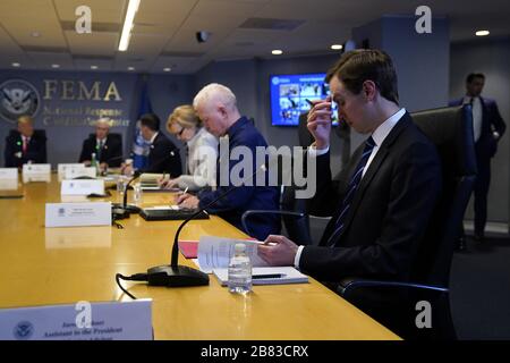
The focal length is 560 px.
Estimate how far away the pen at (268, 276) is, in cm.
146.2
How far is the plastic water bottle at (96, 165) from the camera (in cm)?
641.0
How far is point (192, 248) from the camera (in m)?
1.828
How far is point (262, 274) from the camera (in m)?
1.544
